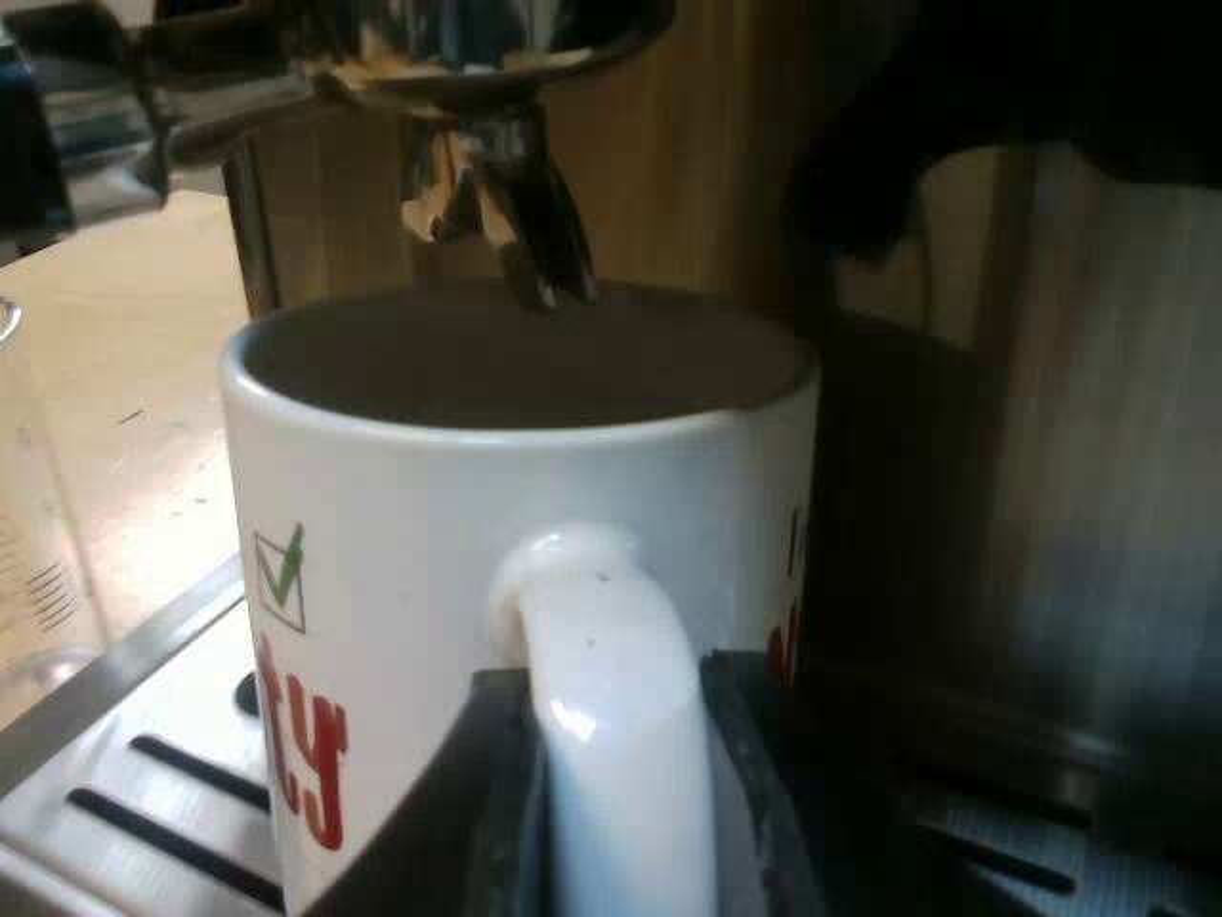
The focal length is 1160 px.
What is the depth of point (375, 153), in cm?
22.6
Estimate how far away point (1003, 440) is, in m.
0.200
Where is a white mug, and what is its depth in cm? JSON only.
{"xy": [482, 482], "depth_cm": 12.6}
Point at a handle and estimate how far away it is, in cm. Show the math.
Position in the image: (596, 629)
Opposite edges: (546, 742), (701, 706)
Size in the image = √((701 - 546)² + (742 - 706)²) = 159 px
Actual size ≈ 1.4 cm
Depth = focal length × actual size / size in the image = 1160 × 1.4 / 159 = 10.2 cm
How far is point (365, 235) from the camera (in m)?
0.236
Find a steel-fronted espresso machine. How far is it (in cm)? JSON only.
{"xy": [999, 744], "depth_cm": 22.8}
